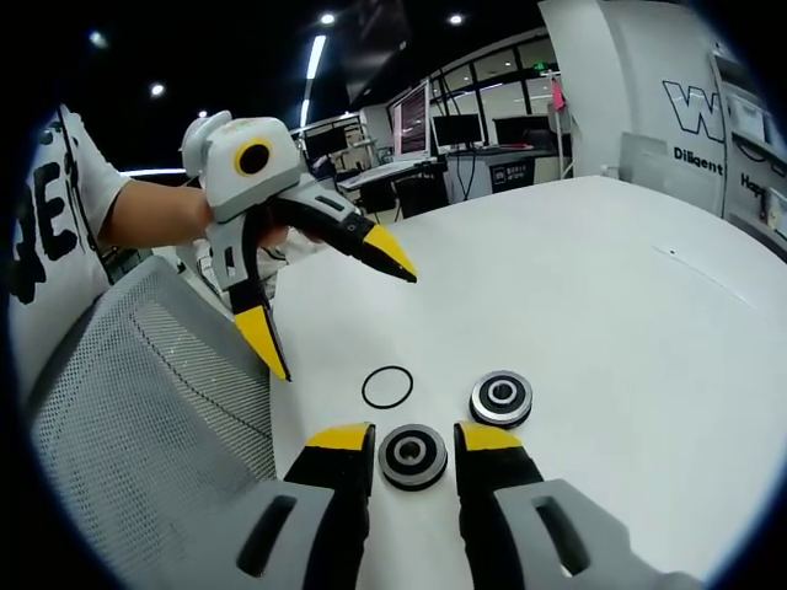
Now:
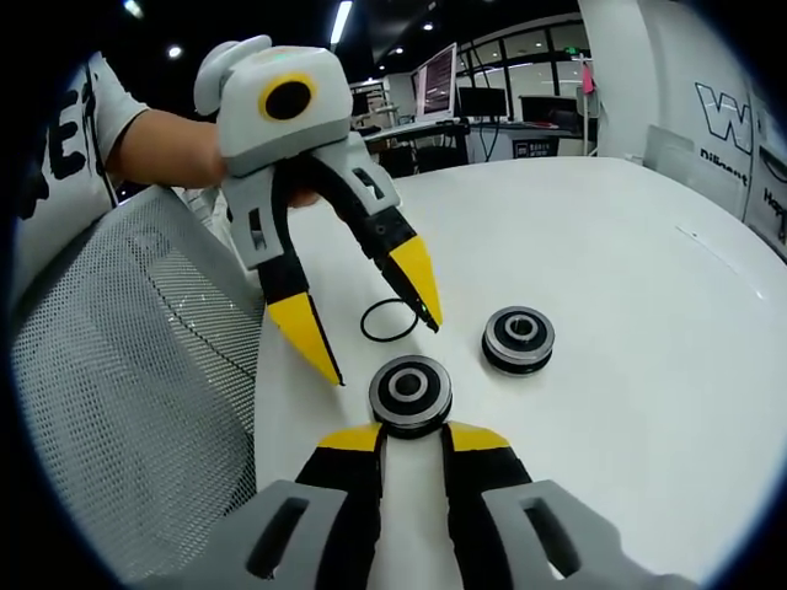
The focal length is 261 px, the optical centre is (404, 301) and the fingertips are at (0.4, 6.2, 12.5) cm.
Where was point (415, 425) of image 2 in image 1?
[418, 482]
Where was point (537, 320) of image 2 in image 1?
[517, 383]
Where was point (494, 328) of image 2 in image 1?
[479, 395]
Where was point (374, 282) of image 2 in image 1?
[370, 342]
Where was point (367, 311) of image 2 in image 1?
[366, 379]
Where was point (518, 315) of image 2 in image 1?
[499, 380]
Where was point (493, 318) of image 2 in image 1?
[478, 385]
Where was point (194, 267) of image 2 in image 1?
[200, 338]
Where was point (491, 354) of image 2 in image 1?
[478, 417]
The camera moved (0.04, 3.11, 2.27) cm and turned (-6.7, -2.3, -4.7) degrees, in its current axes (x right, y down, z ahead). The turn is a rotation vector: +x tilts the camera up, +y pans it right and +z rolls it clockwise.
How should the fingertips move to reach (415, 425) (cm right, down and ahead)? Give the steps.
Same point in image 1: (418, 482)
Lens distortion: too large to triangulate
Depth by eye ≈ 10.9 cm
Right of the camera ≈ 0.5 cm
Down from the camera ≈ 5.6 cm
From the fingertips = (right, down, depth) − fingertips = (0.5, 5.6, 10.9) − (0.4, 6.2, 12.5) = (0.1, -0.6, -1.6) cm
If I closed now, would that point be between the fingertips? yes
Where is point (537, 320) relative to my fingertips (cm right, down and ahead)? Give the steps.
Same point in image 1: (517, 383)
Lens distortion: too large to triangulate
Depth by eye ≈ 13.8 cm
Right of the camera ≈ 7.8 cm
Down from the camera ≈ 1.1 cm
From the fingertips = (right, down, depth) − fingertips = (7.8, 1.1, 13.8) − (0.4, 6.2, 12.5) = (7.4, -5.1, 1.3) cm
If I closed now, would that point be between the fingertips? no
